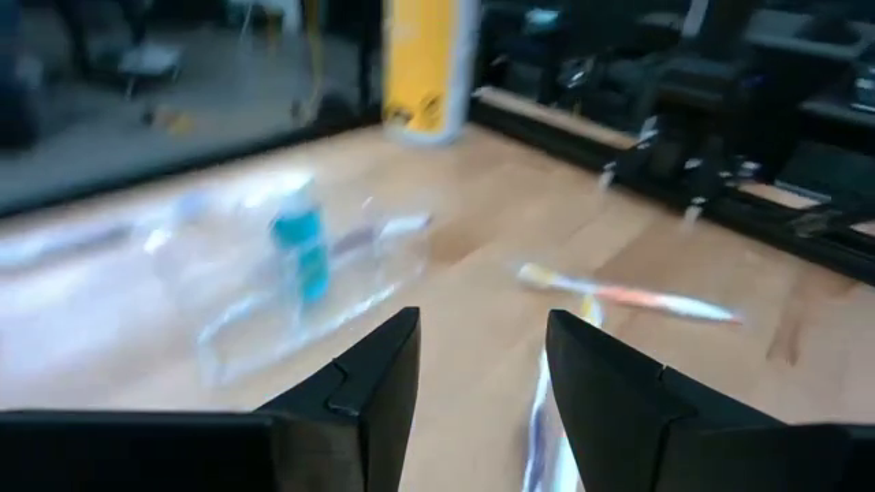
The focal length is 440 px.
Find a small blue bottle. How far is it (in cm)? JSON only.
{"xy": [295, 227], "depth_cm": 29.3}
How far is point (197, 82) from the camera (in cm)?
319.9
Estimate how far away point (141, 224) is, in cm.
39.8
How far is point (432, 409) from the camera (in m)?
0.27
